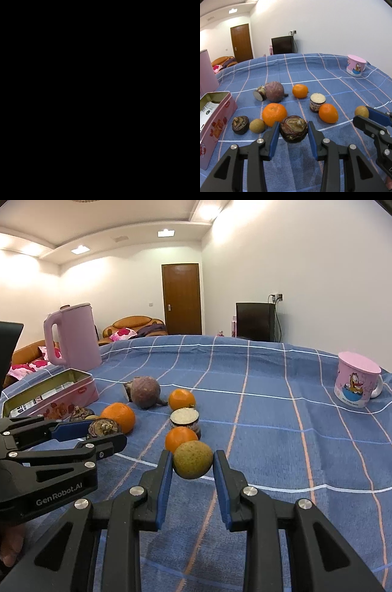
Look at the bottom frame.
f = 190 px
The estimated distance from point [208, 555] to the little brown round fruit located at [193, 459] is 7 cm.
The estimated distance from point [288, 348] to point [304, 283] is 119 cm.
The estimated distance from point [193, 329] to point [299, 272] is 354 cm.
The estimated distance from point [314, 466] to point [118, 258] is 497 cm.
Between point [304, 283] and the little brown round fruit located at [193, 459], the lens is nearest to the little brown round fruit located at [193, 459].
